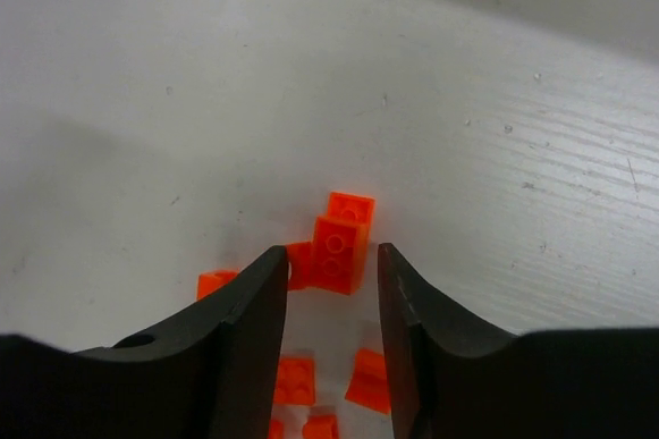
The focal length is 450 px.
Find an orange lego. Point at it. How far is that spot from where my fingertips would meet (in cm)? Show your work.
Where the fingertips would meet: pixel (332, 254), depth ≈ 14.9 cm
Orange lego: pixel (366, 391), depth ≈ 15.2 cm
Forward = object depth - fingertip depth = 15.2 - 14.9 = 0.3 cm
Right of the fingertips ≈ 1.2 cm
Down from the fingertips ≈ 4.8 cm
Straight-line distance = √(forward² + right² + down²) = √(0.3² + 1.2² + 4.8²) = 5.0 cm
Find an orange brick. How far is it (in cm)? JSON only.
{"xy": [321, 428], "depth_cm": 15.6}
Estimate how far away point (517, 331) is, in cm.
14.7
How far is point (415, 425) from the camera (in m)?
0.067
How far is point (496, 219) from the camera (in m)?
0.150
